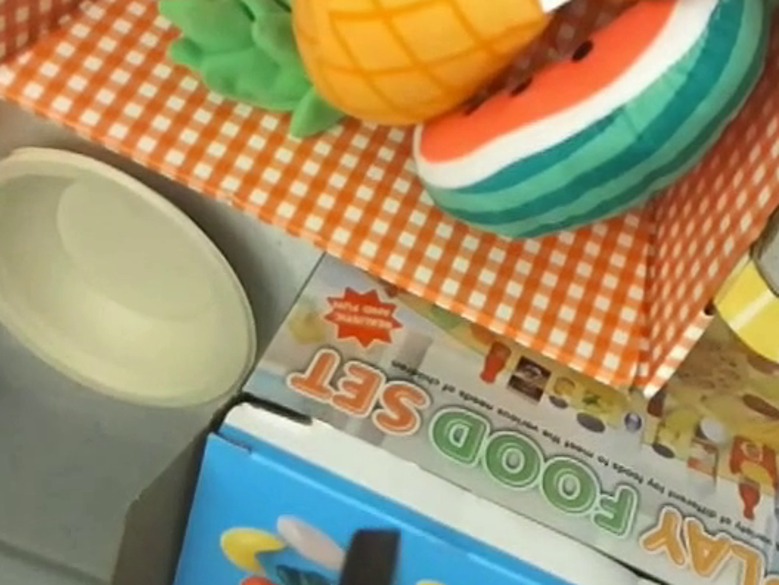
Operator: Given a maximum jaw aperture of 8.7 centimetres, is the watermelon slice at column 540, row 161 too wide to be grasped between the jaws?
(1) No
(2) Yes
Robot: 1
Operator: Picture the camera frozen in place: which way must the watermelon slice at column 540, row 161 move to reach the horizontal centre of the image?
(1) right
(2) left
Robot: 2
